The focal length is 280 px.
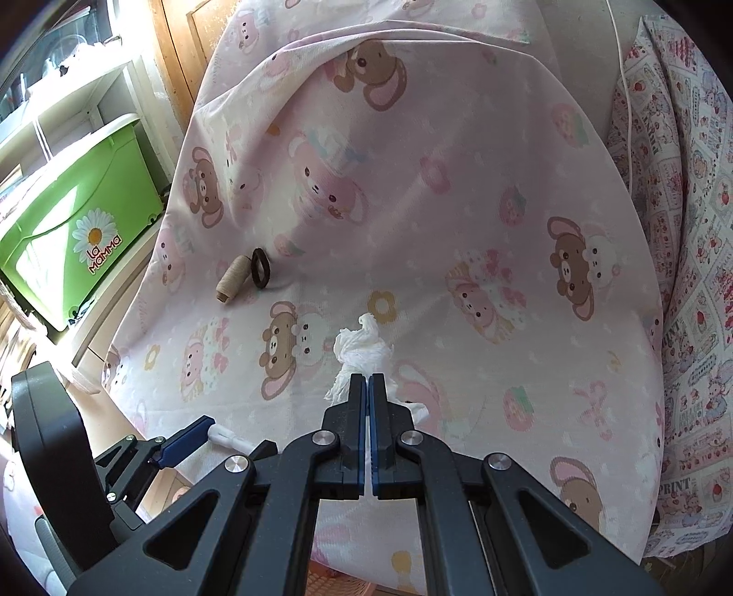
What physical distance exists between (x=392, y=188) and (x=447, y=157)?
0.152ft

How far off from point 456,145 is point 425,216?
6.0cm

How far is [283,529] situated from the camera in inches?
1.74

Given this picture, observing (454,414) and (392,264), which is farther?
(392,264)

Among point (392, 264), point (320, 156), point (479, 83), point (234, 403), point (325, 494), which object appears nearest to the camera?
point (325, 494)

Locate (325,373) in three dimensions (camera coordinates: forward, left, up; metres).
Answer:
(0.206, 0.031, -0.049)

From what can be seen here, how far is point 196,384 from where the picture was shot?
21.9 cm

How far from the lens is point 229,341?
0.805 ft

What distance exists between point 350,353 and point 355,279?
0.126 m

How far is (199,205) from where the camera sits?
27.9 centimetres

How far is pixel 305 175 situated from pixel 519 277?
19.5cm

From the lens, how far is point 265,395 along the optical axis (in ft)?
0.661

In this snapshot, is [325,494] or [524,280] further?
[524,280]

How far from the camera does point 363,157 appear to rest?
0.567ft

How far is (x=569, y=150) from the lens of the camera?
0.138 meters

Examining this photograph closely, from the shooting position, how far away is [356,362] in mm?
139

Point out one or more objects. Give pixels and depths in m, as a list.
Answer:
- crumpled white tissue (362, 351): 0.144 m

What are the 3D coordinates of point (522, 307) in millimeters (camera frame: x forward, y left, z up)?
(210, -130, 1)
